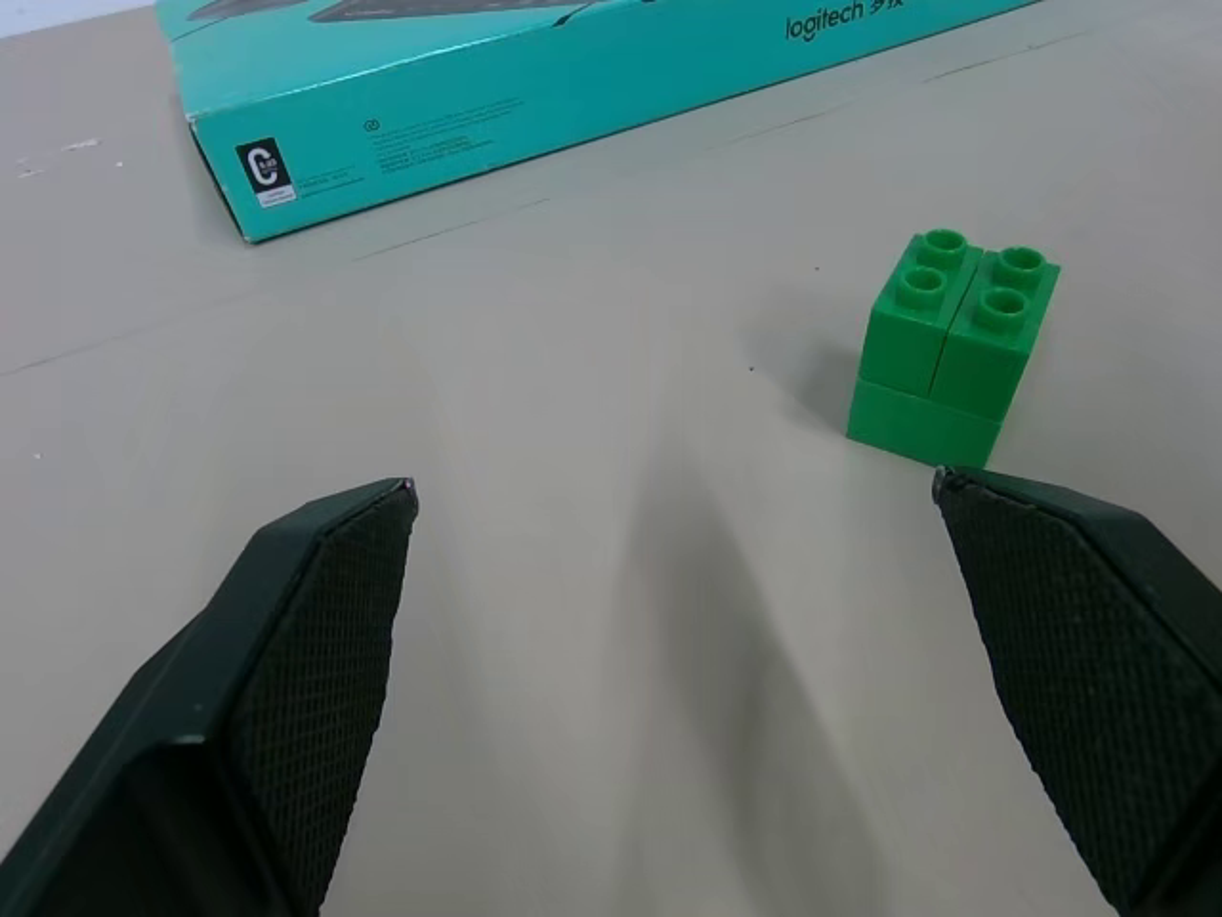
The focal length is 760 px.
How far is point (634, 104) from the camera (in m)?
0.285
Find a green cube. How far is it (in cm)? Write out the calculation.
Pixel: (923, 295)
Edge pixels: (880, 294), (951, 322)
Apparent size = √((951 - 880)² + (322 - 294)²) = 76 px
True size ≈ 1.5 cm
Distance from the camera = focal length × true size / apparent size = 760 × 1.5 / 76 = 15.0 cm
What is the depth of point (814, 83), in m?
0.300
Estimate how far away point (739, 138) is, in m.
0.282
